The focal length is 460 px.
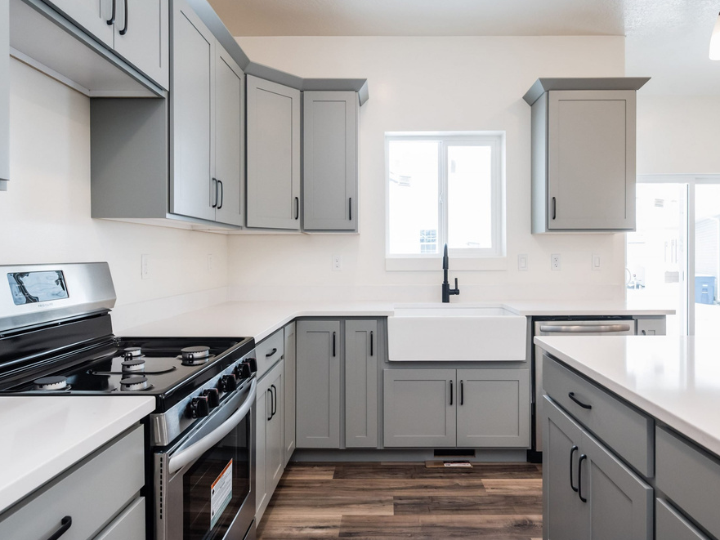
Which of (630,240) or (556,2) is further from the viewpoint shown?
(630,240)

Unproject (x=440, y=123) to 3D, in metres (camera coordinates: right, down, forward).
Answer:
(0.57, -1.02, 3.20)

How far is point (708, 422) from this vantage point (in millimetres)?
780

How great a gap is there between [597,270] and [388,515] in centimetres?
219

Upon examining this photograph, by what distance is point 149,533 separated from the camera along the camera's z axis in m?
1.02

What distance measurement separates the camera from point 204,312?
2.53m

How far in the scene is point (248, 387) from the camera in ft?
5.24

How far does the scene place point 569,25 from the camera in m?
3.01

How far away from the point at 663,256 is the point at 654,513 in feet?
12.6

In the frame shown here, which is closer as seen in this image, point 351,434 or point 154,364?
point 154,364

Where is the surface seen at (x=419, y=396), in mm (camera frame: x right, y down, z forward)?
(343, 723, 2598)

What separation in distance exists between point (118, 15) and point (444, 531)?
2232 mm

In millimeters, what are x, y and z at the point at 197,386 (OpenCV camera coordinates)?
(-425, 305, 1223)

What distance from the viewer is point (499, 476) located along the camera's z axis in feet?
8.05

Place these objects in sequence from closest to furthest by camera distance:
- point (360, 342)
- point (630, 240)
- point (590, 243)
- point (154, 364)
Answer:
point (154, 364) < point (360, 342) < point (590, 243) < point (630, 240)

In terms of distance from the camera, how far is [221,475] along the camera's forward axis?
1.38 metres

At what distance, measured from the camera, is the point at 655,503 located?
948 mm

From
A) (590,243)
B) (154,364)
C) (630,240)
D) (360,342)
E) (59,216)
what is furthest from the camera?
(630,240)

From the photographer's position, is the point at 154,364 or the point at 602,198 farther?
the point at 602,198

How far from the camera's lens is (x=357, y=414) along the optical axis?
8.56ft

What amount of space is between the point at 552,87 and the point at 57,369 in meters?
2.93

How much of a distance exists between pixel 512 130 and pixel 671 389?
8.36ft

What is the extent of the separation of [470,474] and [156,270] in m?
1.96
